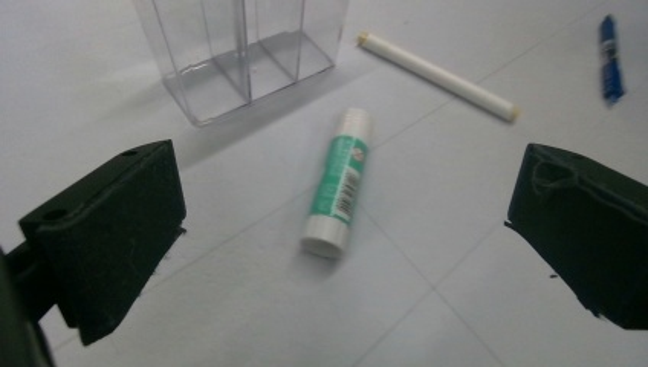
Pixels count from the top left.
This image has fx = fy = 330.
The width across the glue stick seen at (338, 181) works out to 2.2 centimetres.
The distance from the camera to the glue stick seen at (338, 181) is 18.9 centimetres.
